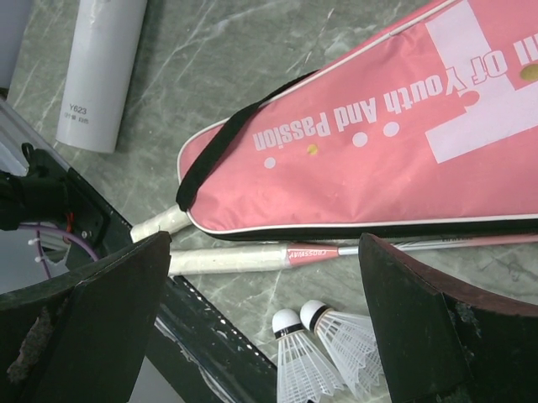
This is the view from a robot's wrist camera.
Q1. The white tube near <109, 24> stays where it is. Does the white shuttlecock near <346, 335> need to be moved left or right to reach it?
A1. Left.

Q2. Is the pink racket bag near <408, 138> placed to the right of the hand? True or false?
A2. True.

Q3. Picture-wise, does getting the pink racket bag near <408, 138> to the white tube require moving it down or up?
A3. Up.

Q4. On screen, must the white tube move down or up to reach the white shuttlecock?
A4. Down.

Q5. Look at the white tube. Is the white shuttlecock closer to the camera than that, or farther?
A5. Closer.

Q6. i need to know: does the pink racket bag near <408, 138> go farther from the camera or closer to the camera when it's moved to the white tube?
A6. Farther.

